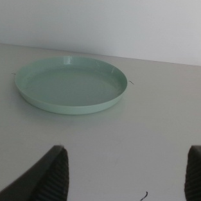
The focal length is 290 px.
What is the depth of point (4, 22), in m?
0.624
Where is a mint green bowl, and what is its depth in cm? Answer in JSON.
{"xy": [71, 85], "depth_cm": 49.7}
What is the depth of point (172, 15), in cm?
59.9
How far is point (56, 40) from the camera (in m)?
0.637
